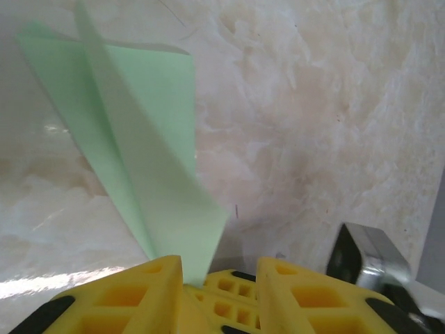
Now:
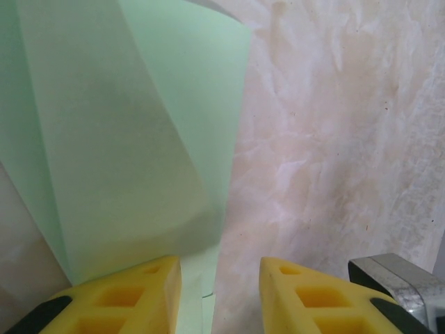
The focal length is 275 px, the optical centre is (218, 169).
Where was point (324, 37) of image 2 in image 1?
[281, 67]
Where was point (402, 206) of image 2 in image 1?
[365, 204]
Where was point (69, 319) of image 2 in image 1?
on the gripper
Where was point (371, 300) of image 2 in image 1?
on the gripper
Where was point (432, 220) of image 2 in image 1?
[405, 230]
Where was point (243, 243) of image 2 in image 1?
[222, 186]
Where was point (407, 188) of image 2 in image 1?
[369, 190]
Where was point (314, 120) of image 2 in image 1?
[275, 118]
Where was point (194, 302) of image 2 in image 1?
[189, 214]
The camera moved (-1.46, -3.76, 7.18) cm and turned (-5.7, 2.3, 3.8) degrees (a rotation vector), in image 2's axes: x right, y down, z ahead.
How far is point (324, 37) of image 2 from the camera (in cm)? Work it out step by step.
In image 1: (281, 67)
Lens distortion: small
With the camera's turn undone = (281, 67) rotated by (5.7, -2.3, -3.8) degrees = (264, 32)
Parallax in x = 264 − 324 = -60 px
Pixels from centre = 264 − 218 = 46 px
Depth = (focal length × move right − pixels from centre × move ahead) ÷ parallax = (275 × (-1.46) − 46 × 7.18) ÷ (-60) = (-401.5 − 330.28) ÷ (-60) = -731.78 ÷ (-60) = 12.2 cm
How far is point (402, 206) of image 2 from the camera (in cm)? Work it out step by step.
In image 1: (365, 204)
Lens distortion: small
With the camera's turn undone = (365, 204) rotated by (5.7, -2.3, -3.8) degrees = (351, 167)
Parallax in x = 351 − 402 = -51 px
Pixels from centre = 351 − 218 = 133 px
Depth = (focal length × move right − pixels from centre × move ahead) ÷ parallax = (275 × (-1.46) − 133 × 7.18) ÷ (-51) = (-401.5 − 954.94) ÷ (-51) = -1356.44 ÷ (-51) = 26.6 cm
